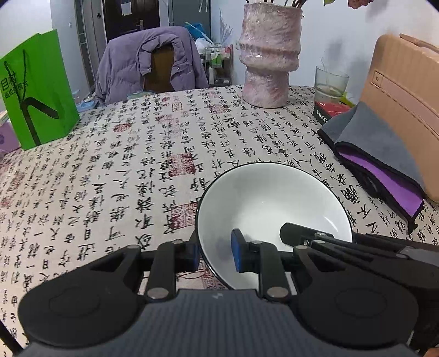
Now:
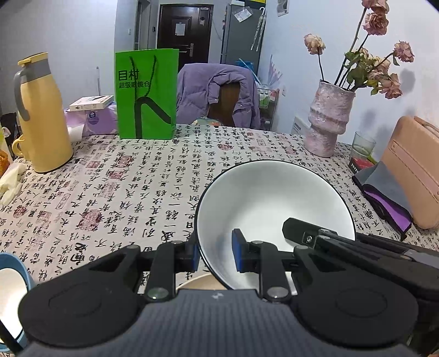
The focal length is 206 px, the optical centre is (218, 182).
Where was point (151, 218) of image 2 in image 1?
[18, 257]
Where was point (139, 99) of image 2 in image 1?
[24, 102]
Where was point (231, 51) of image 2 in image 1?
[178, 17]
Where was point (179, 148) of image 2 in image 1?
[71, 146]
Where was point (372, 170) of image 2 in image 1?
[349, 118]
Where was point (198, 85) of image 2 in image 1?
[126, 59]
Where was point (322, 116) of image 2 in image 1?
[255, 50]
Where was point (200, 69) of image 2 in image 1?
[126, 40]
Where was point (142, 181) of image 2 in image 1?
[22, 204]
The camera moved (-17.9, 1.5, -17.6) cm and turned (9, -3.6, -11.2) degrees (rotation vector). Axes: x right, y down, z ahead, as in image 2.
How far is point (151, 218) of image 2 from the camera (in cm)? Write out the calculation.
Match in image 1: (18, 257)
Lens distortion: too large to triangulate
Depth ≈ 35.4 cm
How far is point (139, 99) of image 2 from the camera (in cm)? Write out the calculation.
Match in image 1: (24, 102)
Lens distortion: too large to triangulate
Depth ≈ 53.0 cm
